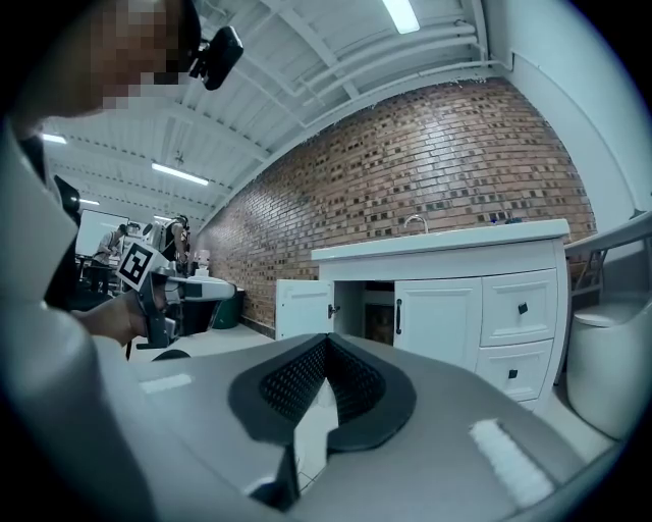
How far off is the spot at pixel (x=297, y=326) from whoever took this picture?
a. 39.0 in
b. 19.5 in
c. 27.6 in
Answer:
b
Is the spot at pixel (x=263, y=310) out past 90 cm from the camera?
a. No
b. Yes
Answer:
b
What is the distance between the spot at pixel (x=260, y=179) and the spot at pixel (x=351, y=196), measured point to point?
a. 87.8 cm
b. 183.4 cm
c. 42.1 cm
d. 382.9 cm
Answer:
b
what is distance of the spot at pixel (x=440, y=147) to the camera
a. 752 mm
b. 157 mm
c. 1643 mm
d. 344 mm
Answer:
a
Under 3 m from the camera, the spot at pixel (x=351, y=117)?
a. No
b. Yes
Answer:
b
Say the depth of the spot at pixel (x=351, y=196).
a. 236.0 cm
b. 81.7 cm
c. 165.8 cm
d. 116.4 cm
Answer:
d
